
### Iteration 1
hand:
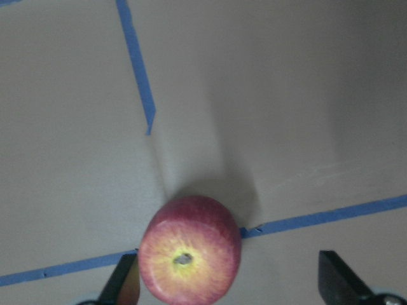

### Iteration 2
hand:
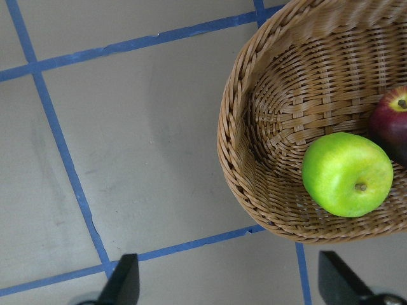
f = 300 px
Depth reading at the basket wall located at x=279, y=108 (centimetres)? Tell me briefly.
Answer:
32.2 cm or so.
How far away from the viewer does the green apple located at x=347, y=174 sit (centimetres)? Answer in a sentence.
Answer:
I'd estimate 27.3 cm.
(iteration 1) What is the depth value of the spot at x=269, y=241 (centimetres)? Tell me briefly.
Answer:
24.8 cm from the camera.
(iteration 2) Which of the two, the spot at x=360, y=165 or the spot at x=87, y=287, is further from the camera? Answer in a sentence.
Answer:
The spot at x=87, y=287 is the farther one.
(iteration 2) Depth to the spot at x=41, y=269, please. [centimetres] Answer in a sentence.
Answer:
Its depth is about 35.3 cm.
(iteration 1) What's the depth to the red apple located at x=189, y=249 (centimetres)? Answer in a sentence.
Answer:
Its depth is about 19.4 cm.
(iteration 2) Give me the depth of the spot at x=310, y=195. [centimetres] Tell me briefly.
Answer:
Roughly 30.3 cm from the viewpoint.
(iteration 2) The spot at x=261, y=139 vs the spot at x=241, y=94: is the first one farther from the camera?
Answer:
Yes
